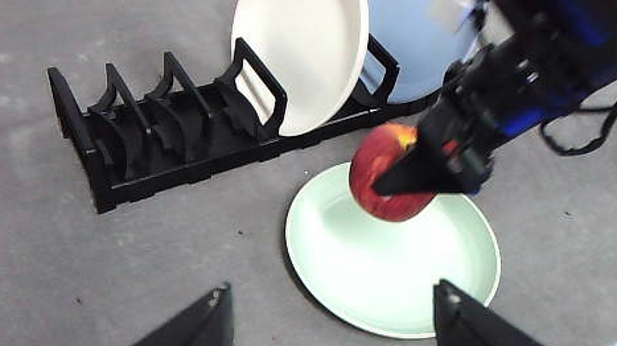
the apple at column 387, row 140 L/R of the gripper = right
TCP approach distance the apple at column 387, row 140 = 14.0 inches
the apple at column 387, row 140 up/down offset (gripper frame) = down 2.7 inches
